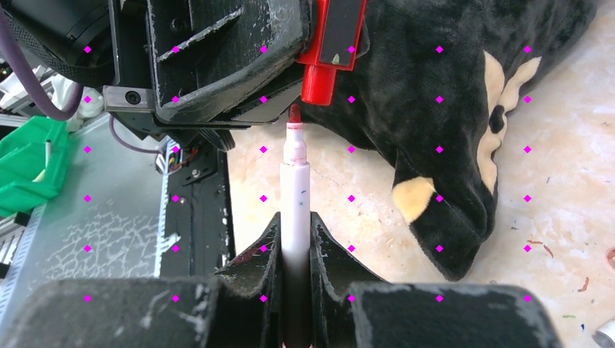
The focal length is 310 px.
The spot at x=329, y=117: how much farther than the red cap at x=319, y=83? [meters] 0.302m
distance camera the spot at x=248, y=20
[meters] 0.098m
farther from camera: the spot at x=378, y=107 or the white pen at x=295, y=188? the spot at x=378, y=107
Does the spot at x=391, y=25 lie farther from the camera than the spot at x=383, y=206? no
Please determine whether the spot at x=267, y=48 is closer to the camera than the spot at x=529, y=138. yes
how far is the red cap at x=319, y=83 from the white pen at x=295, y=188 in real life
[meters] 0.031m
